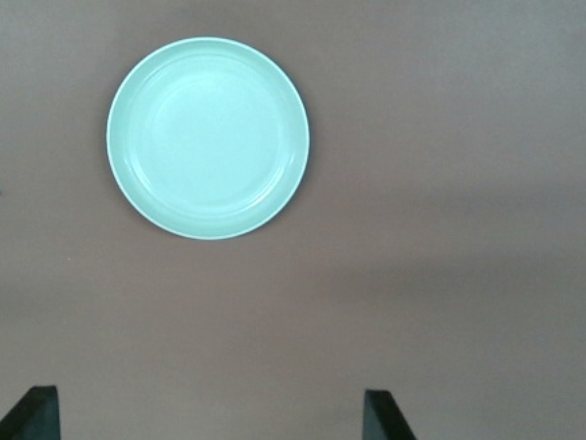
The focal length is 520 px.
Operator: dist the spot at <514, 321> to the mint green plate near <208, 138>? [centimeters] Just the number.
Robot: 40.0
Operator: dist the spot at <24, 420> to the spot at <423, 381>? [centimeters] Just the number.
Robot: 55.7
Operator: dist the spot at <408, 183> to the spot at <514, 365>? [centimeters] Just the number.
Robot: 25.6
